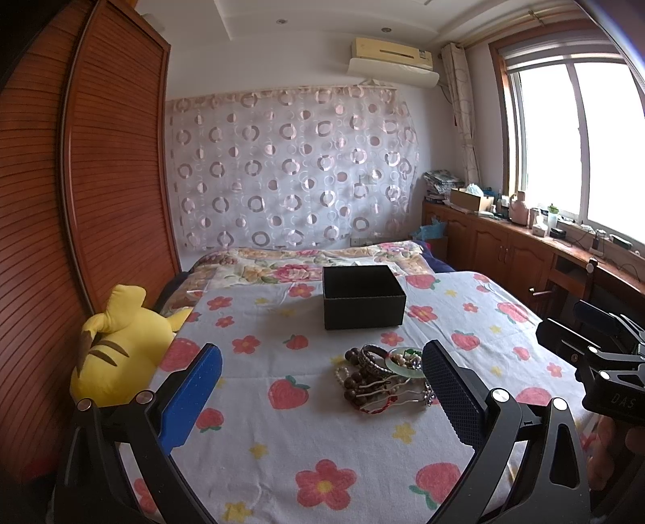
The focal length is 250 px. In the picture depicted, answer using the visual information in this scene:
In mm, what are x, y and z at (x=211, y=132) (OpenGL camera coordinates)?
(-960, 1234, -1751)

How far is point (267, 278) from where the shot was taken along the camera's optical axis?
1.209 m

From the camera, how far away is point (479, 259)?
1571 millimetres

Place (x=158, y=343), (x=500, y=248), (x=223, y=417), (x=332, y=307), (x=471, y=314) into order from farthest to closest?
(x=500, y=248), (x=158, y=343), (x=471, y=314), (x=332, y=307), (x=223, y=417)

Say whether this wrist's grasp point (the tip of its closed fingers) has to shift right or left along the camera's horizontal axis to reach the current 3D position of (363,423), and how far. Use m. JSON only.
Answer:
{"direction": "right", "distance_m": 0.045}

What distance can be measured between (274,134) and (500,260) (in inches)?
79.21

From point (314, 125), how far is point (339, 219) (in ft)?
2.933

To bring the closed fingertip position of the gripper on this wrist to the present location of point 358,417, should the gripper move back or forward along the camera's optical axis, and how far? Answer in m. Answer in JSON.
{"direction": "forward", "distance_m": 0.106}

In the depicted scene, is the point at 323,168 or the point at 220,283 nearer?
the point at 220,283

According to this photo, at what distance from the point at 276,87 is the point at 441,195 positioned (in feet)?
5.840

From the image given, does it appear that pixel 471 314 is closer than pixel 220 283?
Yes

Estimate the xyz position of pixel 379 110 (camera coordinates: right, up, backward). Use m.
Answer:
(0.521, 1.493, -1.868)

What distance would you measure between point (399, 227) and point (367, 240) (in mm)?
359

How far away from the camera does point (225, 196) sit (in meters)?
1.999

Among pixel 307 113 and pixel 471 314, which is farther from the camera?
pixel 307 113

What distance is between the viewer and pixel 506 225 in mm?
1304

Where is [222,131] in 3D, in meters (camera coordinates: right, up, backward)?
(-0.864, 1.237, -1.766)

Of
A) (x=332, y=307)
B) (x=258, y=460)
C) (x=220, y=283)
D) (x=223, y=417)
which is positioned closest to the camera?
(x=258, y=460)

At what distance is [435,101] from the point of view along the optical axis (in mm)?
1873

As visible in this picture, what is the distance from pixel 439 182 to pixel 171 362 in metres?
2.396

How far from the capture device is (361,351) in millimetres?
293

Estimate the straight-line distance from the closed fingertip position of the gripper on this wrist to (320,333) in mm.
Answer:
258

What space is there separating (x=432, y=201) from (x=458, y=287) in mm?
1977

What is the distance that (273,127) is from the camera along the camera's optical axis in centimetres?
183.3

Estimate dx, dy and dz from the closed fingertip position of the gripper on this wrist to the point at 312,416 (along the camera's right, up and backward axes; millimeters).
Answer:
(-10, -122, -110)

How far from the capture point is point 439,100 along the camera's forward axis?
6.139ft

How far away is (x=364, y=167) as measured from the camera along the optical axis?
2071 mm
